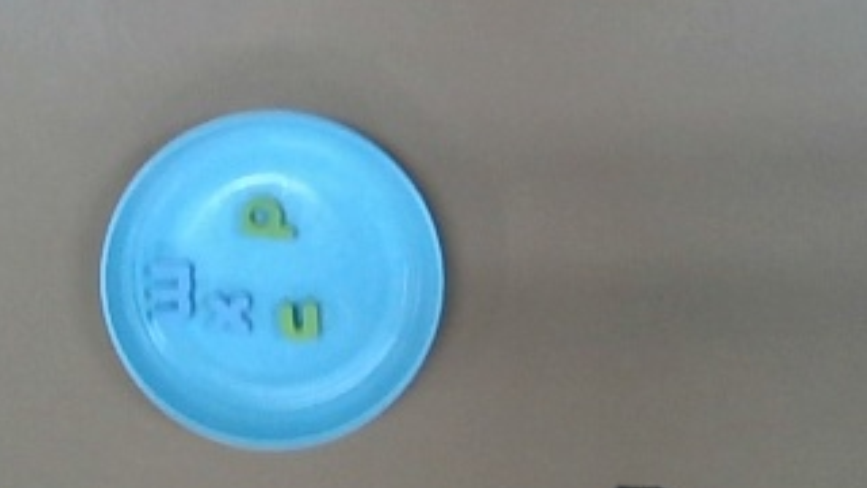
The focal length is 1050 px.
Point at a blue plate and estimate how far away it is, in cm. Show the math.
Position in the image: (272, 261)
Endpoints: (101, 280), (442, 280)
Apparent span = 442 - 101 = 341 px
True span ≈ 20.0 cm
Depth = focal length * true span / apparent span = 1050 * 20.0 / 341 = 61.6 cm
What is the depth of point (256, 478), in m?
0.65
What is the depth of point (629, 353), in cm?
64.7
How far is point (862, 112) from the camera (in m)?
0.64
